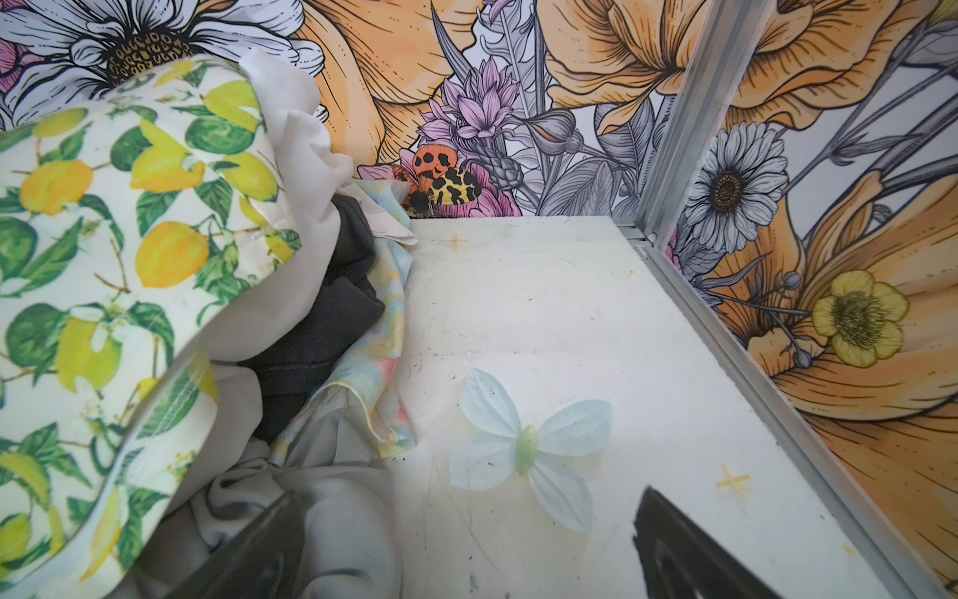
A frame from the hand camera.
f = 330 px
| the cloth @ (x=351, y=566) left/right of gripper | Left. |
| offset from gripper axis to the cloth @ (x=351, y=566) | 0.05 meters to the left and 0.07 meters down. |
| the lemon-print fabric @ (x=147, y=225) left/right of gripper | Left. |
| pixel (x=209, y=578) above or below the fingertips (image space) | Below. |
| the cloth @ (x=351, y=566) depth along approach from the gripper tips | 0.02 meters. |
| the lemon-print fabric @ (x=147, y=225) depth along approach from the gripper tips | 0.06 meters. |
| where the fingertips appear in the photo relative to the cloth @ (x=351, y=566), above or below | Above. |
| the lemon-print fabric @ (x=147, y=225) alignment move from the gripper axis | 0.11 meters to the left and 0.06 meters up. |
